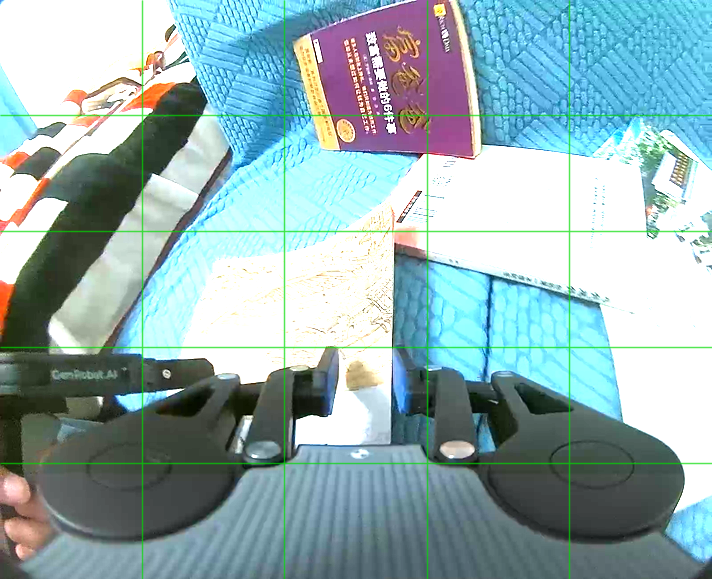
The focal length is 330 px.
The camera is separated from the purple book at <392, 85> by 284 mm.
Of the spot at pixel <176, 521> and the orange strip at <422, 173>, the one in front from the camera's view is the spot at pixel <176, 521>.
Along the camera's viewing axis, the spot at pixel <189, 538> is 32 mm out.
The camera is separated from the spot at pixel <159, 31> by 970 mm.
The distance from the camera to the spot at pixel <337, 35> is 280 mm.
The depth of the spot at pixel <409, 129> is 306 mm.
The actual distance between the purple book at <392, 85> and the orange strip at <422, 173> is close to 99 mm.
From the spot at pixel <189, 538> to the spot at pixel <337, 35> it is 386 mm.
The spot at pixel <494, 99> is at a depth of 255 mm.
